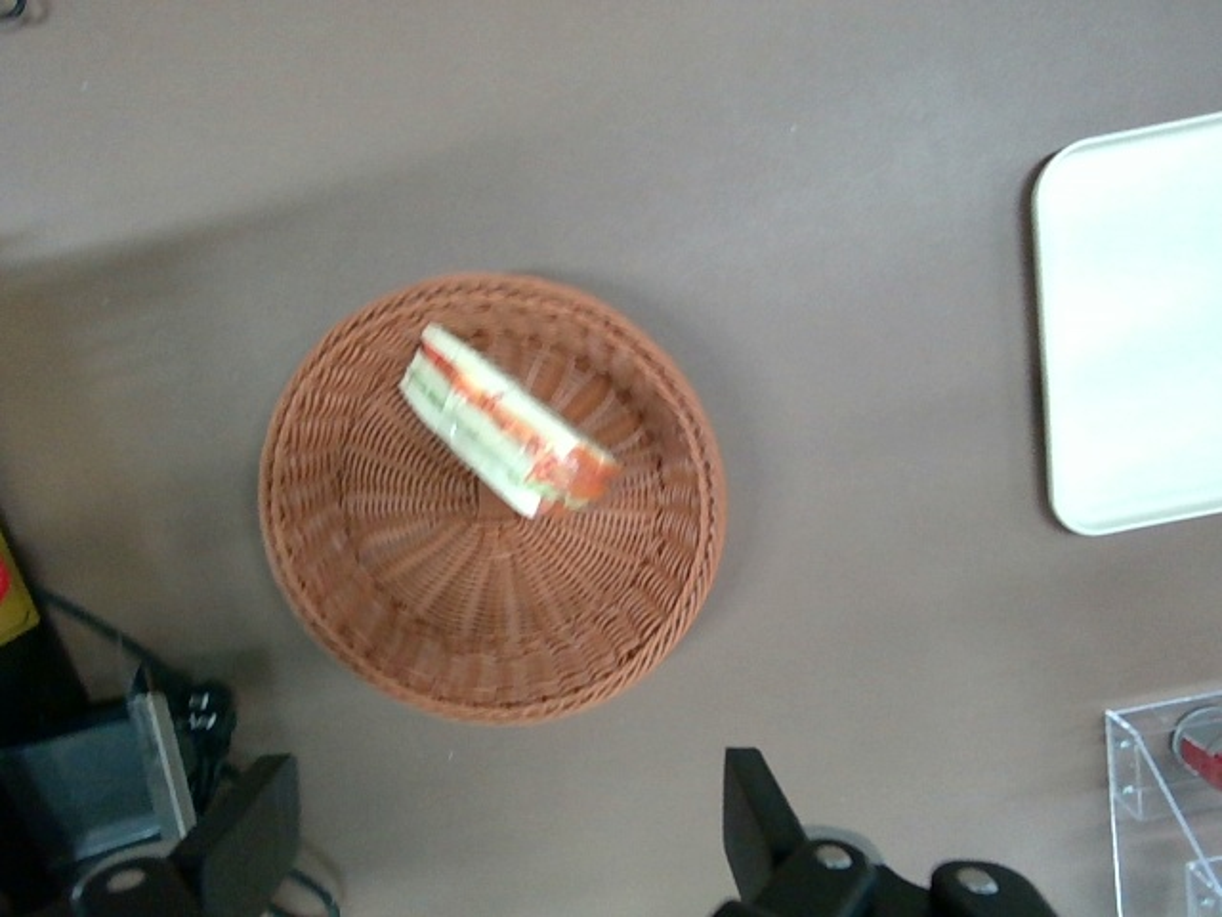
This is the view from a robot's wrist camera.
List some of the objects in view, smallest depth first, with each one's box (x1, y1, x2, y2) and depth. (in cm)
1. white tray: [1033, 115, 1222, 535], 48.5 cm
2. brown wicker basket: [260, 275, 726, 724], 48.7 cm
3. clear acrylic box: [1106, 693, 1222, 917], 56.5 cm

